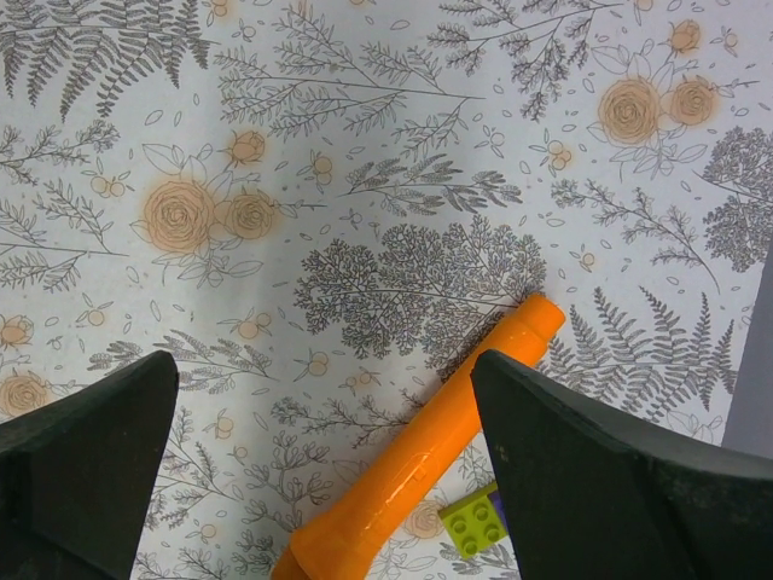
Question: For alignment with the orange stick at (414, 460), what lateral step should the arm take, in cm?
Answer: Should be 5.2 centimeters right.

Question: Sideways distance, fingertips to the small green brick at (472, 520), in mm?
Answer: 93 millimeters right, roughly.

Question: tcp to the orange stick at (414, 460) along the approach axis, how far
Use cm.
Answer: About 3.9 centimeters.

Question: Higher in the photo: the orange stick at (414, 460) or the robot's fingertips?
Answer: In the photo, the robot's fingertips appear higher than the orange stick at (414, 460).

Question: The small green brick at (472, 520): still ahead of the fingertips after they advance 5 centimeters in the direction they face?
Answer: No

